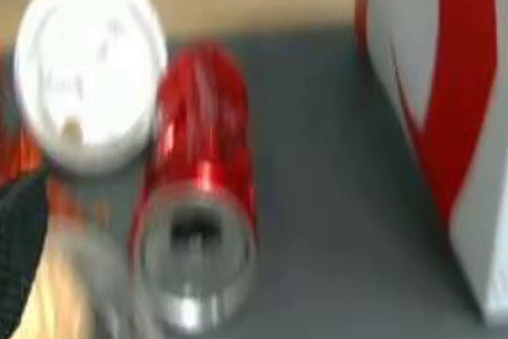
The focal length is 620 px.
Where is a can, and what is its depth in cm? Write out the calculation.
Location: (195, 217)
Endpoints: (141, 187), (254, 187)
Apparent size = 254 - 141 = 113 px
Physical size ≈ 5.1 cm
Depth = focal length × physical size / apparent size = 620 × 5.1 / 113 = 28.0 cm
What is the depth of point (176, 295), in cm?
28.1
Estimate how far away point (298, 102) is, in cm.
44.0
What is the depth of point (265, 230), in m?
0.332
